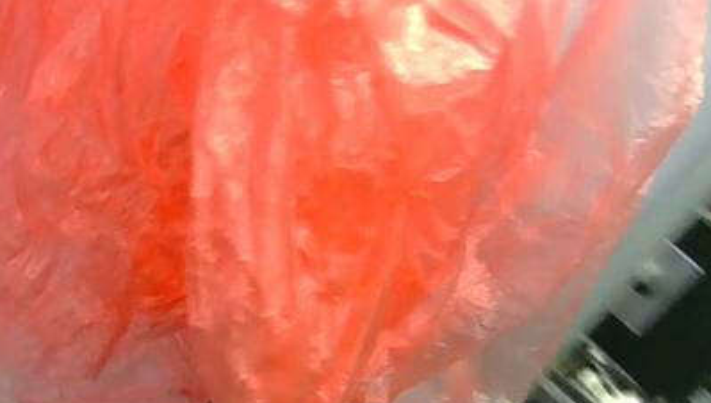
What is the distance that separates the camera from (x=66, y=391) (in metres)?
0.128

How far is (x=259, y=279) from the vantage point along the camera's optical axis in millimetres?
106

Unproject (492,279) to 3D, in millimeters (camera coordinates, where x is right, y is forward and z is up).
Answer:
(22, 128, -13)

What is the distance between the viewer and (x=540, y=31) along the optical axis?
131mm

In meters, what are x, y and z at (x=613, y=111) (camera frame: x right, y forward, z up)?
(0.042, 0.134, 0.015)

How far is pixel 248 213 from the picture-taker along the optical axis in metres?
0.107

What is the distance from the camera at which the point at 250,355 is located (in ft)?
0.342

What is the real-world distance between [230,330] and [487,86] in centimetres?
5.7

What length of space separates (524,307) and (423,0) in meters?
0.052

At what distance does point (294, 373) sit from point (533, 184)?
5.2 centimetres

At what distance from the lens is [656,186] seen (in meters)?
0.860

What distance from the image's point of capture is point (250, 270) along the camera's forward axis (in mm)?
106

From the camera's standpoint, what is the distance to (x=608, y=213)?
0.435ft

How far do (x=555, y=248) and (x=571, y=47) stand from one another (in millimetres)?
33
